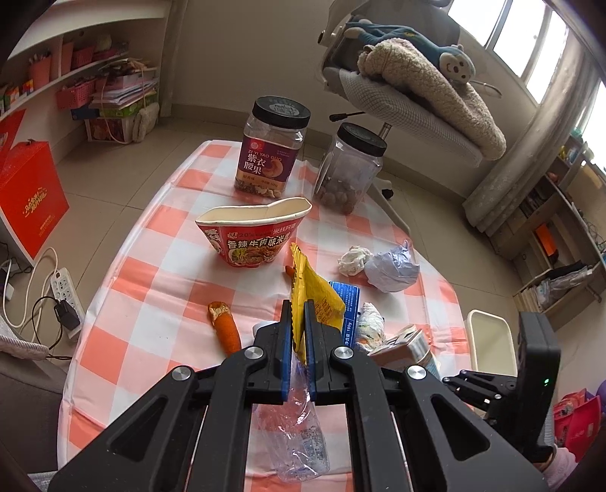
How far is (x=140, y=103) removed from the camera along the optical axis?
72.8cm

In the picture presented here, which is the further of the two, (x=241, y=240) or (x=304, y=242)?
(x=304, y=242)

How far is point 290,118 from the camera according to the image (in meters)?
0.305

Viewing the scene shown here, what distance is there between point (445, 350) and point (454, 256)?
878mm

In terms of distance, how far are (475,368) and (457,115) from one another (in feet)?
1.866

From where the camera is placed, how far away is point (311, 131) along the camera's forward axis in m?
1.172

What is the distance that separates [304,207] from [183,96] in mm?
1208

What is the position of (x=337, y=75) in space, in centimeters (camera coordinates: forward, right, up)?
(50.5, 10.8, 48.3)

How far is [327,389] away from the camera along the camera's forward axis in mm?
65

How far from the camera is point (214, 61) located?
0.829 meters

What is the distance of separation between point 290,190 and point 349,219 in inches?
5.15

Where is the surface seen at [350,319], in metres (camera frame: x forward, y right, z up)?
(0.254, 0.059, -0.078)

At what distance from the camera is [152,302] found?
247mm

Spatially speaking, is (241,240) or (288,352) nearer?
(288,352)

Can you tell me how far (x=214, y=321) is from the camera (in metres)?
0.255

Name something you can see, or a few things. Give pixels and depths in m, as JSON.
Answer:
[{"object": "round table", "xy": [159, 273], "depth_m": 0.275}]

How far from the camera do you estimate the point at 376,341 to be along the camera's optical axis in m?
0.258

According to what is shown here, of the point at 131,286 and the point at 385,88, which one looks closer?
the point at 131,286
